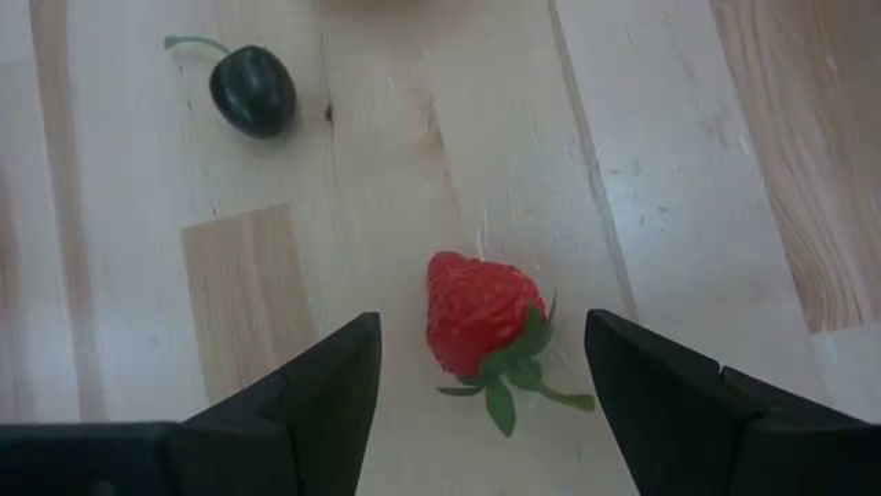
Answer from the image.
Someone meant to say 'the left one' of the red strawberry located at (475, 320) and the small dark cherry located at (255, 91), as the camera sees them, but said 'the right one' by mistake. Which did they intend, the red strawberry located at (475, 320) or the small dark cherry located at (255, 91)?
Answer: The small dark cherry.
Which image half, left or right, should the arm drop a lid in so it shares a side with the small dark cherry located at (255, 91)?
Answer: Left.
